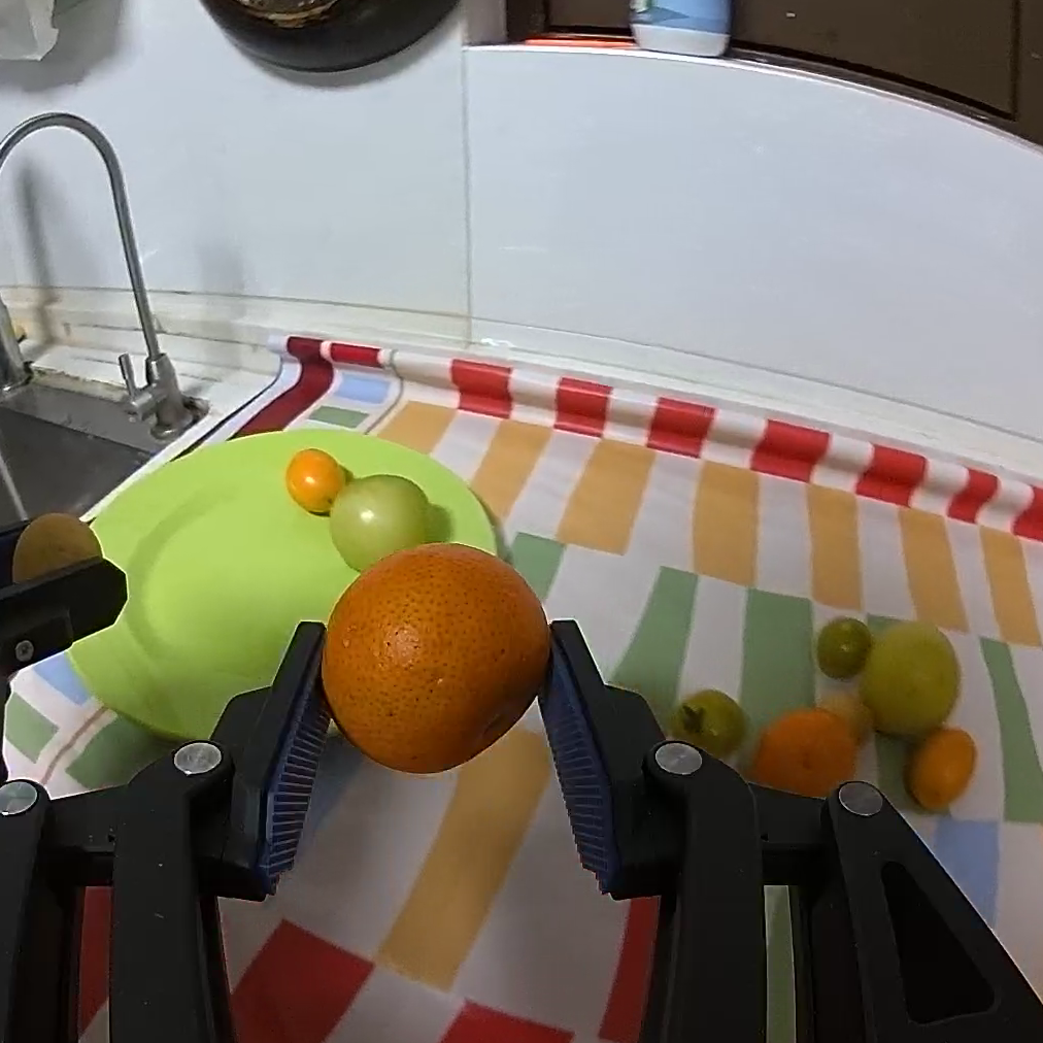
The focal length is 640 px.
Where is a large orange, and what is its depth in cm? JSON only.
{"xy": [435, 655], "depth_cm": 9.4}
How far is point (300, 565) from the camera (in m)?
0.314
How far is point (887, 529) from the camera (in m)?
0.318
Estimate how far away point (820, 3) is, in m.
0.267
